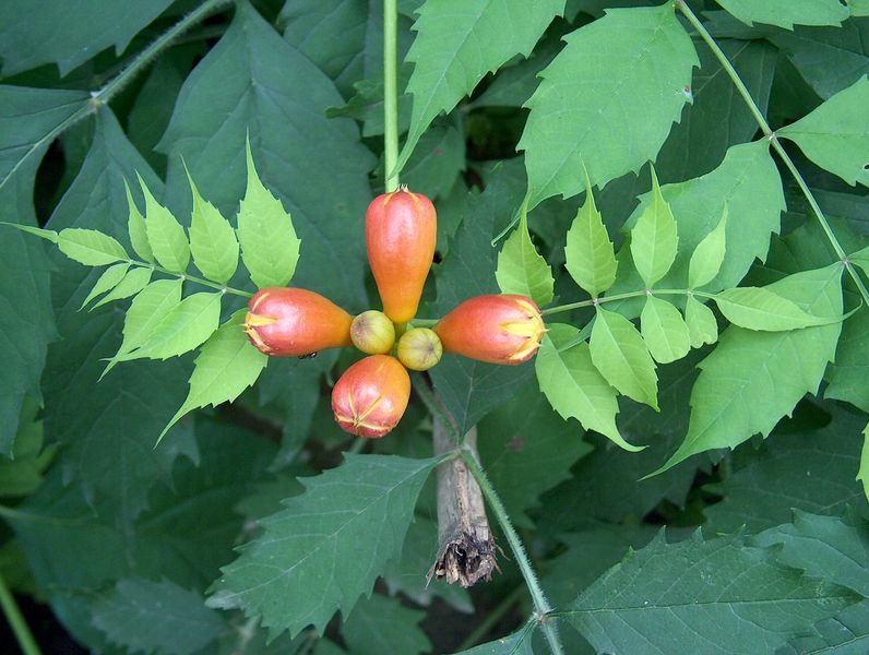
Next, the distance between the green stem at <623, 298> and the shaded leaf at <763, 369>. Tell me briefly.
=> distance from the green stem at <623, 298> to the shaded leaf at <763, 369> is roughly 1.2 inches
The green leaflet at <702, 600> — depth? Tell me briefly.
=> The camera sees the green leaflet at <702, 600> at a depth of 10.1 inches.
Guess how far the shaded leaf at <763, 369> is from the lens. Tell me briefly.
=> Looking through the camera, the shaded leaf at <763, 369> is about 9.5 inches away.
Tell me how wide the green leaflet at <702, 600> is. Tell me briefly.
=> The real-world width of the green leaflet at <702, 600> is close to 1.0 inches.
Tell me the distance from the viewpoint to the cluster of flower buds. Tell me briefly.
=> The distance between the lens and the cluster of flower buds is 9.5 inches.
How wide is the cluster of flower buds where the fingers would close on it? Tell me briefly.
=> The true width of the cluster of flower buds is 2.0 inches.
Please estimate the real-world length of the shaded leaf at <763, 369>, taking its longest visible dimension. Tell me briefly.
=> The longest measurement of the shaded leaf at <763, 369> is around 2.0 inches.
What's the biggest dimension of the green leaflet at <702, 600>? Tell me briefly.
=> The estimated length of the green leaflet at <702, 600> is 2.3 inches.
